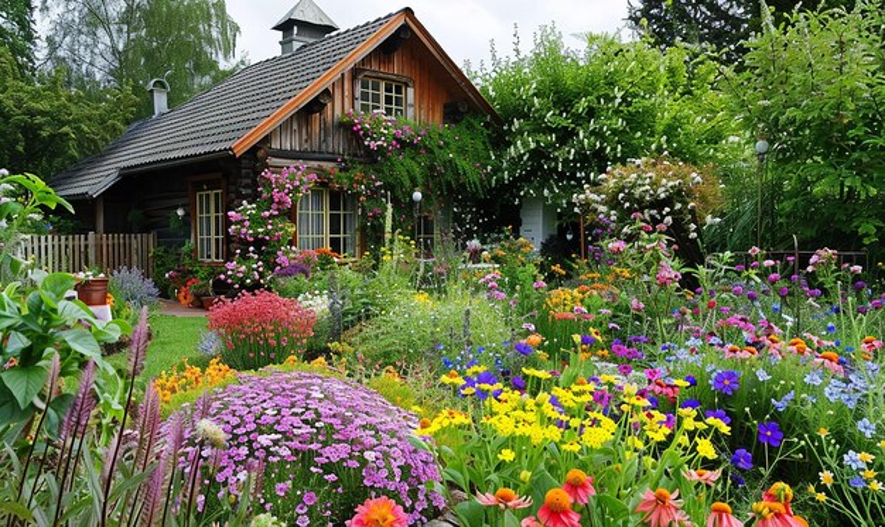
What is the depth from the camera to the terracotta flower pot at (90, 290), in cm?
704.3
